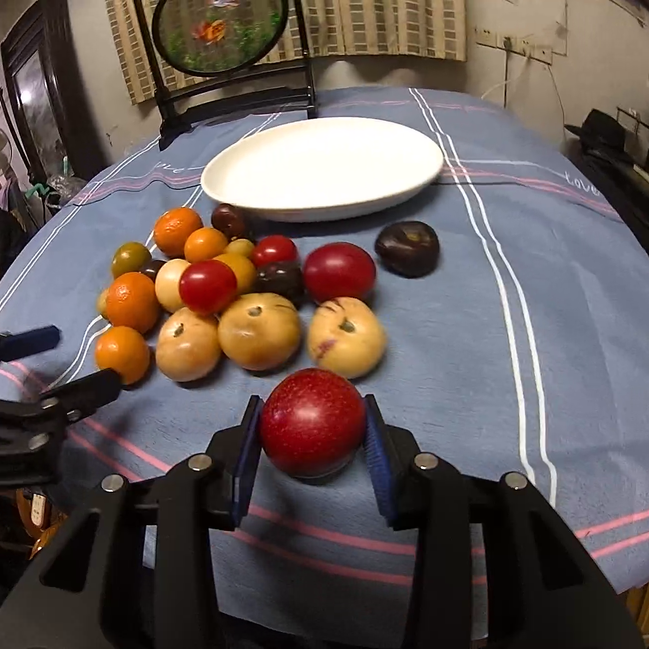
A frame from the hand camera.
Quick check: width of the red fruit in meters? Use a full sentence.
From the image, the width of the red fruit is estimated at 0.036m.

Which is the more faraway one, the tabletop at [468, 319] or the plate? Use a full sentence.
Of the tabletop and the plate, the more remote from the camera is the plate.

